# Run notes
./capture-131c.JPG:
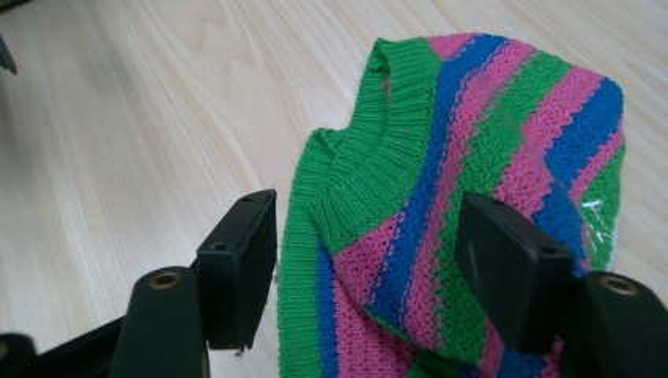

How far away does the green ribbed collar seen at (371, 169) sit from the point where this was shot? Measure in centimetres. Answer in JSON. {"answer_cm": 14.1}
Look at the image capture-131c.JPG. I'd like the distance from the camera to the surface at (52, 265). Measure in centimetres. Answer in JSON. {"answer_cm": 16.1}
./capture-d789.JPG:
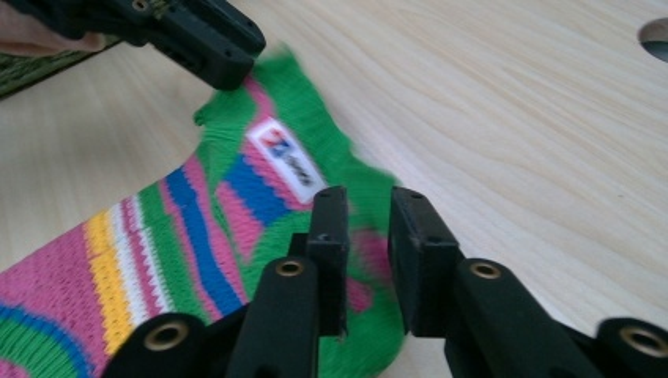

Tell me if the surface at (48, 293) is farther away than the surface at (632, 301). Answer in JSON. {"answer": true}
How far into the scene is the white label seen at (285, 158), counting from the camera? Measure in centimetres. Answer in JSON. {"answer_cm": 15.9}
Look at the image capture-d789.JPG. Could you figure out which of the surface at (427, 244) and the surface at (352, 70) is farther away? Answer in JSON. {"answer": "surface at (352, 70)"}
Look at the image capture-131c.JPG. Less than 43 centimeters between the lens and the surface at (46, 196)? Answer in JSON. {"answer": true}
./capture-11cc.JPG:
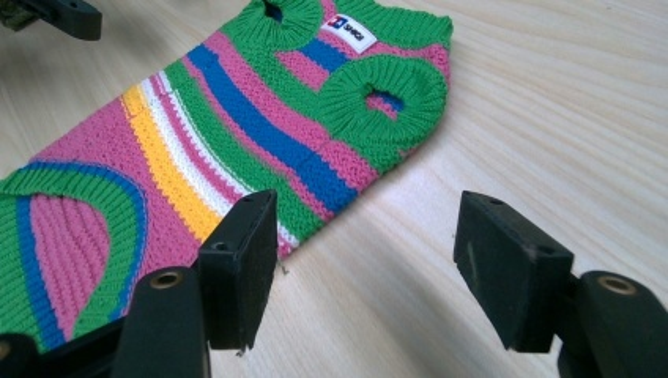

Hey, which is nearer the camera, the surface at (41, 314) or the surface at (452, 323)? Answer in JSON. {"answer": "surface at (452, 323)"}
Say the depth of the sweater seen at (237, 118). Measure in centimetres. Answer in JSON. {"answer_cm": 18.9}
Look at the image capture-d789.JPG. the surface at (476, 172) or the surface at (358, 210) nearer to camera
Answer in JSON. {"answer": "surface at (358, 210)"}
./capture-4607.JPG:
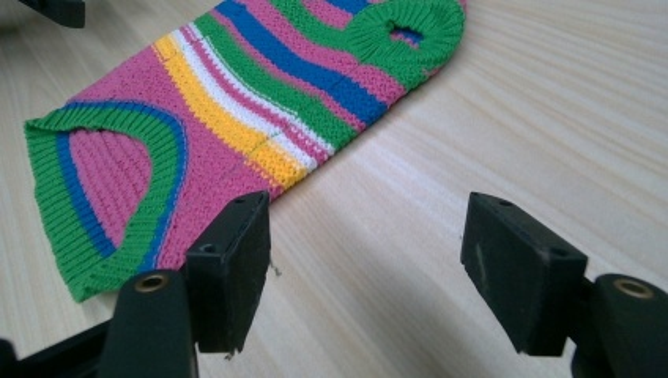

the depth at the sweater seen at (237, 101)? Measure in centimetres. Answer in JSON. {"answer_cm": 19.2}
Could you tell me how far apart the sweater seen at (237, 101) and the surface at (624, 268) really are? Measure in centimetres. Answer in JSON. {"answer_cm": 19.1}
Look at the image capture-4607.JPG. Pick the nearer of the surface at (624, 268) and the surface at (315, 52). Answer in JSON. {"answer": "surface at (624, 268)"}
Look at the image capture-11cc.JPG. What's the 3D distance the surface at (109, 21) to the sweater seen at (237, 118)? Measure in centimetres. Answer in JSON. {"answer_cm": 19.2}
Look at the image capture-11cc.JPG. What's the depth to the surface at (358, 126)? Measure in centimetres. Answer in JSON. {"answer_cm": 16.7}
